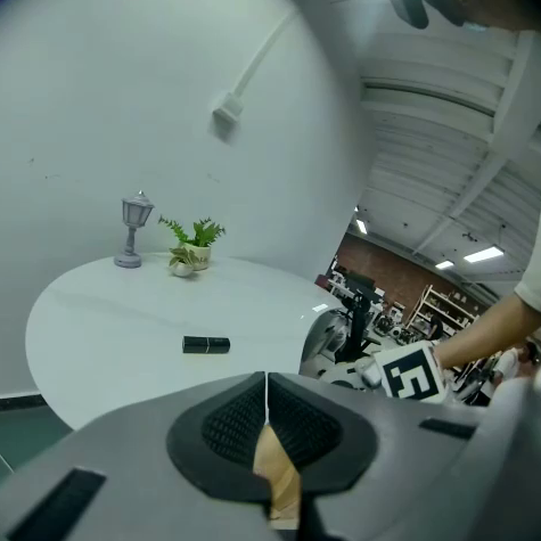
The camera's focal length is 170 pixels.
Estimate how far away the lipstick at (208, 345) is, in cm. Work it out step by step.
Physical size ~ 7.3 cm
Edges: (182, 345), (229, 345)
Apparent size = 229 - 182 = 47 px
Distance from the camera = focal length * physical size / apparent size = 170 * 7.3 / 47 = 26.4 cm
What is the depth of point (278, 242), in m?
1.13
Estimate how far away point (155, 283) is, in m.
0.37
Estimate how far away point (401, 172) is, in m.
1.91
